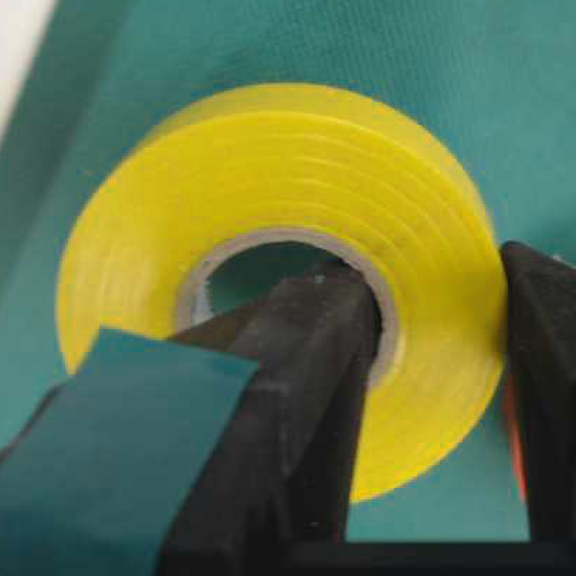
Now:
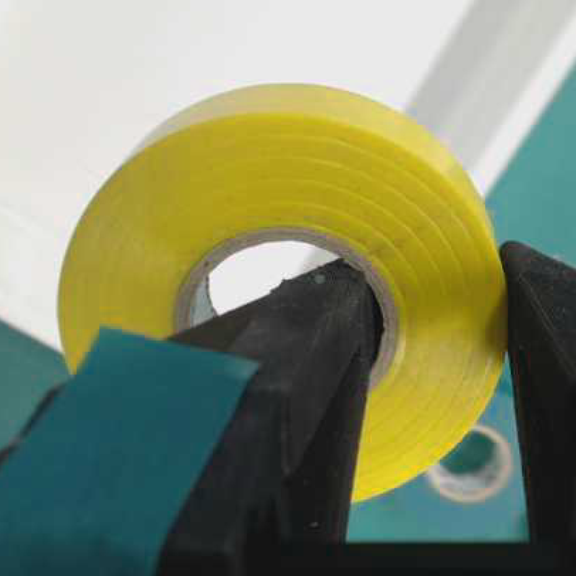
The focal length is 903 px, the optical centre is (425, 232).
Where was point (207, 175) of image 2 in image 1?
moved
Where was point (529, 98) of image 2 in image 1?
out of view
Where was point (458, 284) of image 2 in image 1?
moved
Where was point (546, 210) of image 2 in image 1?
hidden
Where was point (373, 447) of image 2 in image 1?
moved
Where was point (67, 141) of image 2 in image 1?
out of view
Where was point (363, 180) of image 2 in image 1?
moved
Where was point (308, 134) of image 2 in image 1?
moved
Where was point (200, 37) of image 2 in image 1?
out of view
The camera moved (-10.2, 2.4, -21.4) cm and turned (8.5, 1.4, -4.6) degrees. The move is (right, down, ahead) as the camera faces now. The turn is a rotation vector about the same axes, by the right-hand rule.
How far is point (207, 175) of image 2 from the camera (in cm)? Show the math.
Same point in image 1: it moved, so can't triangulate
Depth by eye ~ 13.6 cm
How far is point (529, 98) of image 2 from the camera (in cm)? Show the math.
Same point in image 1: out of view, so can't triangulate
Depth by eye ~ 35.2 cm
